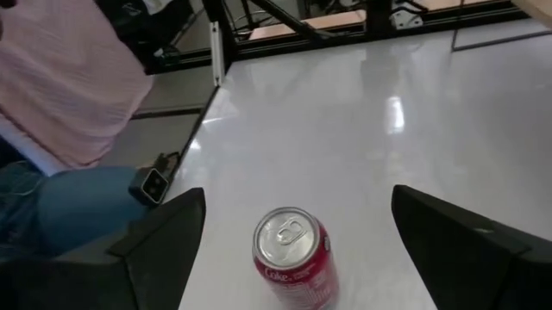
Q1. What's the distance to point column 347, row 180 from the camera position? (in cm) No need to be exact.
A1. Around 40 centimeters.

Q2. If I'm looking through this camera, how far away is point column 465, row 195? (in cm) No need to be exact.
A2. Around 34 centimeters.

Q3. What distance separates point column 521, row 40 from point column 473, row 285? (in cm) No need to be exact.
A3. Around 64 centimeters.

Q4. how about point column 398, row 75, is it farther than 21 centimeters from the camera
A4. Yes.

